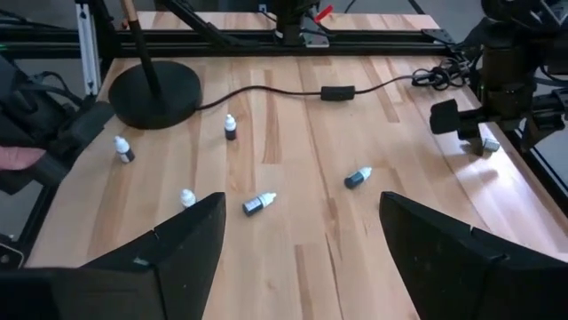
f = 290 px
Prompt: Give the sideways direction in the photo in which the white cap seen at (188, 196) must be moved to align with the gripper.
Response: Right.

Prompt: In the wrist camera's frame, what's the left/right, up/down and forward/back translation from the tiny bottle seen at (125, 152) to the white cap seen at (188, 196)? In m, please. No need to be exact.
Response: Right by 0.11 meters, down by 0.06 meters, back by 0.05 meters.

